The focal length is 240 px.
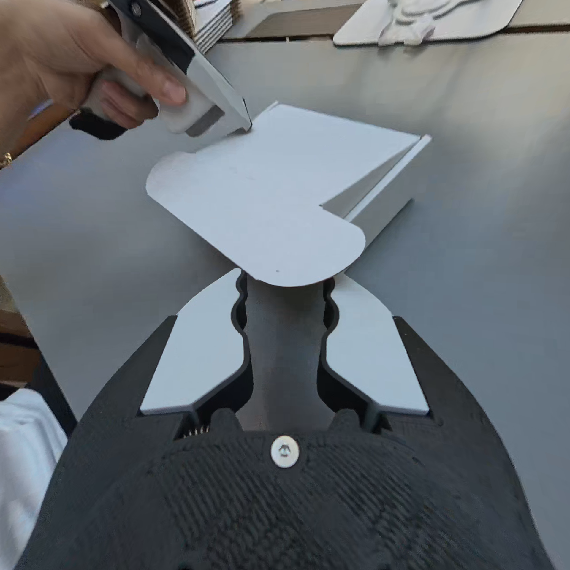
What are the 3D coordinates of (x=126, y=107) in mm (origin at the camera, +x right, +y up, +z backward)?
(-133, 150, -201)

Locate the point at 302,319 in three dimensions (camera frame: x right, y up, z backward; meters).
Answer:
(0.013, -0.027, -0.185)

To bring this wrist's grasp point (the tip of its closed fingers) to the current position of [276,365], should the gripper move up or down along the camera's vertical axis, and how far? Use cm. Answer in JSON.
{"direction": "down", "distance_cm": 6.6}

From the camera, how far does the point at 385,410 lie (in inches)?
2.44

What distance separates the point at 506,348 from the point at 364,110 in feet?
0.927

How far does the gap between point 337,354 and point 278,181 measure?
4.90 inches

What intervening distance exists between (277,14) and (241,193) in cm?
61.3

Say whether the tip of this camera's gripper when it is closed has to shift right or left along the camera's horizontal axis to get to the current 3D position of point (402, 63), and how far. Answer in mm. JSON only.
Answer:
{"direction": "right", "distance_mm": 149}

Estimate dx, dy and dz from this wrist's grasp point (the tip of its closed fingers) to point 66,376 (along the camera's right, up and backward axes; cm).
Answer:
(-20.0, -9.1, -7.4)

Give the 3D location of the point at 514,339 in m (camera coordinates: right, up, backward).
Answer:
(0.138, -0.033, -0.144)

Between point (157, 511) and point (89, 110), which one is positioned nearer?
point (157, 511)

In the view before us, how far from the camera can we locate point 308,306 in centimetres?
18.8

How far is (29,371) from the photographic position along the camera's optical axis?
90.3 centimetres

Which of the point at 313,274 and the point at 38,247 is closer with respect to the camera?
the point at 313,274

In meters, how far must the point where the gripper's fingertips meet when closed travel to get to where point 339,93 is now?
0.300

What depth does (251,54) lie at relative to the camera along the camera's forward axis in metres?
0.442

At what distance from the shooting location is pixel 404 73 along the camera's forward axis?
29.4cm

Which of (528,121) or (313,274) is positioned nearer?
(313,274)

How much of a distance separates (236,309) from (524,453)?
0.162 metres

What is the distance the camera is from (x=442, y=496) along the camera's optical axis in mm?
44

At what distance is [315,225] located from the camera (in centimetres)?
12.6

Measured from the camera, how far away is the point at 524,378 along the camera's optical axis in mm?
134

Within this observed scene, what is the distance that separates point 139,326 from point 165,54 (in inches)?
8.43

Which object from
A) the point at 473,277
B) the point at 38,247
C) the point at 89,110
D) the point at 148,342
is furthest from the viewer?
the point at 38,247

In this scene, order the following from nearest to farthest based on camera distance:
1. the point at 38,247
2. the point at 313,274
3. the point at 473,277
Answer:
the point at 313,274 → the point at 473,277 → the point at 38,247

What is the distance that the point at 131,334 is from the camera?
8.70 inches

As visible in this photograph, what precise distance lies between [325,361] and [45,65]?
28.4 cm
